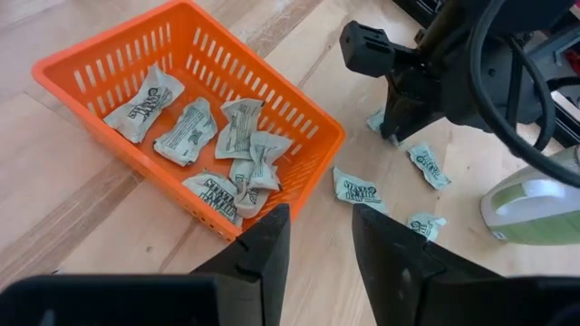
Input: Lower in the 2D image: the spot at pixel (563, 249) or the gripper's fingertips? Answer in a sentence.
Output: The spot at pixel (563, 249) is lower in the 2D image.
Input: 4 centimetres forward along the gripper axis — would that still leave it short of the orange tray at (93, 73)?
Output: yes
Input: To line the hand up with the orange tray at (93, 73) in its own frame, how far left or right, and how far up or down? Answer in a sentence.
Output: Move the gripper 12.7 centimetres to the left and 4.7 centimetres up.
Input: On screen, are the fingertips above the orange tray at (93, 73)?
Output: No.
